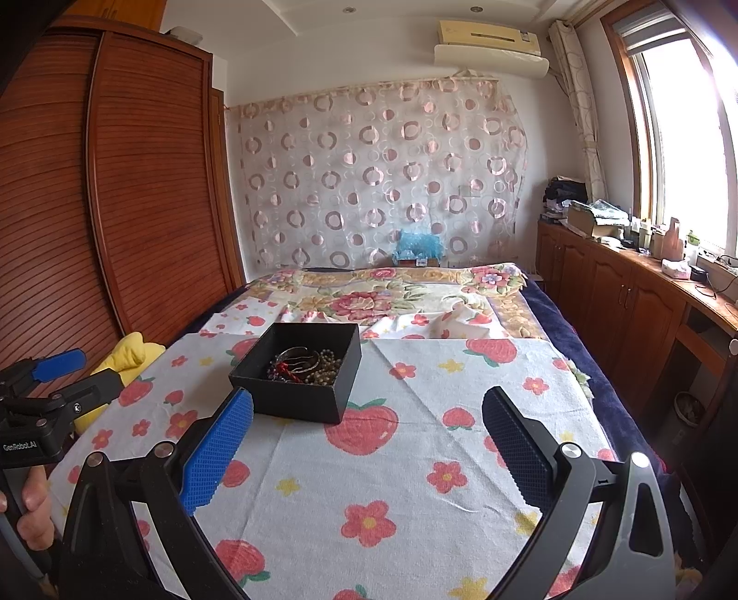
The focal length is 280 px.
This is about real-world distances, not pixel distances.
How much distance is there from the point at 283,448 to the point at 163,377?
0.276 meters

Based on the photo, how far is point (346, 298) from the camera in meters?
1.300

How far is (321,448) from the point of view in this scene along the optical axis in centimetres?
26.1

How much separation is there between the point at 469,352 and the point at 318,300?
0.993 metres

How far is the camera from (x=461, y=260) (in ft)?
6.844

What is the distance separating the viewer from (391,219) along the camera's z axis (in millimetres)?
2075

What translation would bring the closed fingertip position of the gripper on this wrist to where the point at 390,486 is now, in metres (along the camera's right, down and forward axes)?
(0.019, 0.118, 0.087)

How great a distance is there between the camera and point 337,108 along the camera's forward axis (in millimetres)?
1729

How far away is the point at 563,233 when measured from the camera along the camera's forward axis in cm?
152.0

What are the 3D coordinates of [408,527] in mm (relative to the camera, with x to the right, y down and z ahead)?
(33, 172, 177)

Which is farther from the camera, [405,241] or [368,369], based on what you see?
[405,241]

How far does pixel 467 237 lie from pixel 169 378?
2.075m

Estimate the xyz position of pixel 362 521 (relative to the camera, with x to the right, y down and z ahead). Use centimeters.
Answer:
(-0.4, 17.1, 18.5)

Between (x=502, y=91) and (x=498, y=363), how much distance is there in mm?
2201

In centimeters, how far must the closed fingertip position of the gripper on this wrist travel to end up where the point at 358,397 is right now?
20.8

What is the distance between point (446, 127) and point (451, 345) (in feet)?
6.375

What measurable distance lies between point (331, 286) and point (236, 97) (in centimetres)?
197.2

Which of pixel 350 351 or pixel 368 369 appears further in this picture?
pixel 368 369

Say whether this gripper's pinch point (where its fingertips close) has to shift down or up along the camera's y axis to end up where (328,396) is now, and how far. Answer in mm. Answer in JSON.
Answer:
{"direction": "down", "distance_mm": 47}

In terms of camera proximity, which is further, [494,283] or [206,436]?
[494,283]

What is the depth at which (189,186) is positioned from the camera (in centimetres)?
102.0

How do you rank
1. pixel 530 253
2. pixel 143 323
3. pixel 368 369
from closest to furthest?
pixel 368 369 → pixel 143 323 → pixel 530 253

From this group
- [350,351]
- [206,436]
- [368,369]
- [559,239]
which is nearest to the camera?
[206,436]

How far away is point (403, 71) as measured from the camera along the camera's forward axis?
5.089ft

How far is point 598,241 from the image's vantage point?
1146 mm

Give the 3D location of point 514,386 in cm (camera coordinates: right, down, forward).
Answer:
(18.1, 9.3, 30.8)

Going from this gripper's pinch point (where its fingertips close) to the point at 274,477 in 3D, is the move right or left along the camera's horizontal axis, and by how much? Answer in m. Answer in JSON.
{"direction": "left", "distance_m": 0.090}
